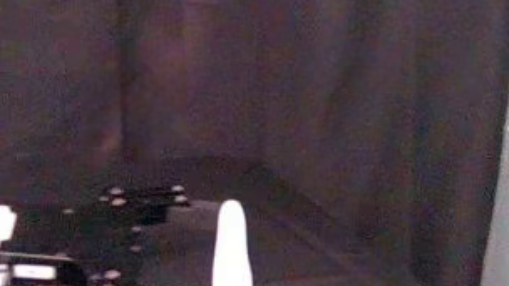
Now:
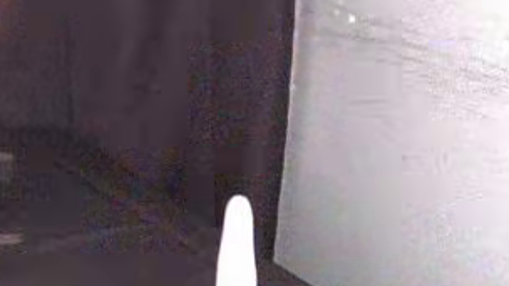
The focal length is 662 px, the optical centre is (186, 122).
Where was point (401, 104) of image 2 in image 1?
out of view
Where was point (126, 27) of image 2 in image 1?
[323, 58]
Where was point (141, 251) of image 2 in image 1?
out of view
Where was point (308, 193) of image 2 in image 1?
out of view
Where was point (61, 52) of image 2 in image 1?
[254, 82]
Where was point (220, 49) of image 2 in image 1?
[425, 82]
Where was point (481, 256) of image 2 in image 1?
out of view
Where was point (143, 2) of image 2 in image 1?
[343, 32]
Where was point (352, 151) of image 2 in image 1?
out of view
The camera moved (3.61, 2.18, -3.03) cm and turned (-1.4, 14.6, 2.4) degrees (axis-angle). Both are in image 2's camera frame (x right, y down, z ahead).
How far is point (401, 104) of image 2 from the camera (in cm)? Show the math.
Same point in image 1: out of view, so can't triangulate
Depth ~ 83.1 cm
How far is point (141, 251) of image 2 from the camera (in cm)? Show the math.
Same point in image 1: out of view, so can't triangulate
Depth ~ 59.7 cm
